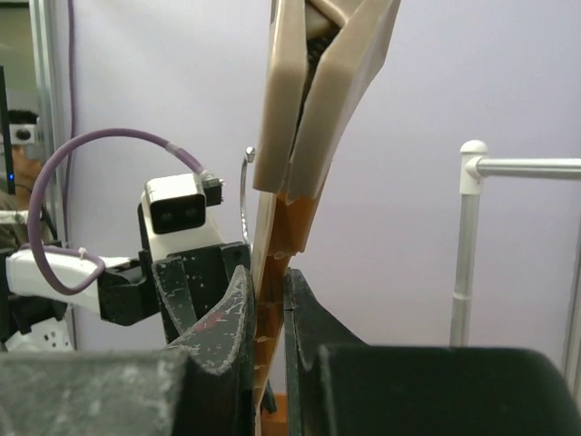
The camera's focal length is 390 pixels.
Give the depth of the spot at pixel (553, 209) relative to the camera. I need it in inches.
I'd estimate 27.8 inches.

Could you estimate how far the spot at pixel (9, 180) is from the camera? I need it in inches.
Estimated at 25.1 inches.

How far is the spot at pixel (149, 233) from me, looking through this camera? I need it in inches.
11.9 inches.

I'm trying to tell which is farther from the camera, the spot at pixel (274, 94) or the spot at pixel (479, 147).
The spot at pixel (479, 147), I'd say.

Between the spot at pixel (173, 173) and the spot at pixel (441, 384), what's closest to the camera?
The spot at pixel (441, 384), it seems.

What is the Euclidean distance between the spot at pixel (553, 209) and the spot at pixel (149, 233)? I need it in inches.
About 28.0 inches.

